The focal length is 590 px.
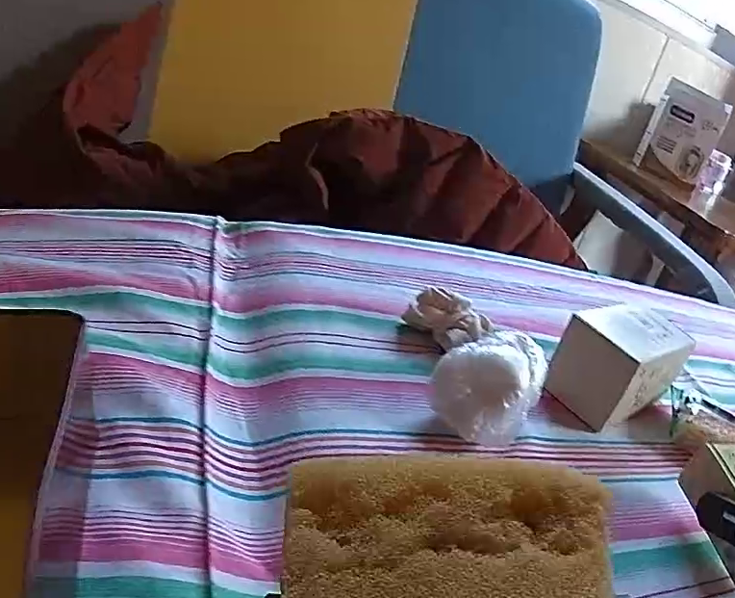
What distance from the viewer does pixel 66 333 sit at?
0.202 m

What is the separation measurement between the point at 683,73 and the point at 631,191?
1.541 ft

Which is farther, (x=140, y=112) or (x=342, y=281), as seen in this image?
(x=140, y=112)

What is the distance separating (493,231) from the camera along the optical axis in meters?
0.647

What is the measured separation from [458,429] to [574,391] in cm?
9.6

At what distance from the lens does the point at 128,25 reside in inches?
28.72

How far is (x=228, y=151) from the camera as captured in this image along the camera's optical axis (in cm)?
90.9

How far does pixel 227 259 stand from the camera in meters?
0.395

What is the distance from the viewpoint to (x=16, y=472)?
196 millimetres

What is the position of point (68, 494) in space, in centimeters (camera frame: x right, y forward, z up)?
(-9.6, 16.3, -5.5)

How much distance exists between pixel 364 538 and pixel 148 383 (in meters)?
0.174

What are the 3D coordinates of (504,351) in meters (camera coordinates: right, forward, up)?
(0.065, 0.274, -0.024)

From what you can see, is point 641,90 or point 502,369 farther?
point 641,90

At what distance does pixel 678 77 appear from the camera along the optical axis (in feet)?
4.465

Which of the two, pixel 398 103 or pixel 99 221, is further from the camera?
pixel 398 103

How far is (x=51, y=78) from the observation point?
2.599 ft

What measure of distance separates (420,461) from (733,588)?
0.710 ft
